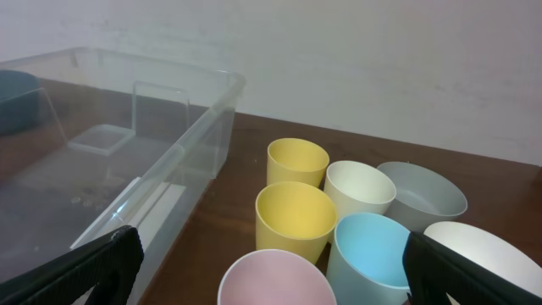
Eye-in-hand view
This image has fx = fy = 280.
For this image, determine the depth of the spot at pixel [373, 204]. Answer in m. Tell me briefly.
It's 0.273 m away.
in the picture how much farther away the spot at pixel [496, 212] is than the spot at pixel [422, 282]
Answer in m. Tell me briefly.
Around 0.343 m, I think.
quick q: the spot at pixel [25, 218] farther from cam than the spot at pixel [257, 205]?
yes
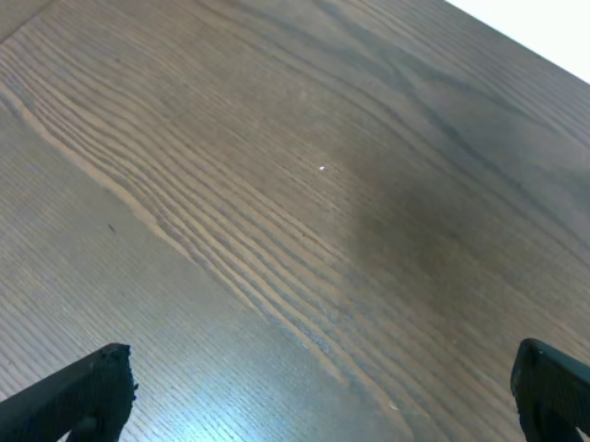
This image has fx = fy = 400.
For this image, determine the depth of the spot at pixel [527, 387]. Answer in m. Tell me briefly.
It's 0.089 m away.
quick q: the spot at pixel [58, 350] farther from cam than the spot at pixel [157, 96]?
no
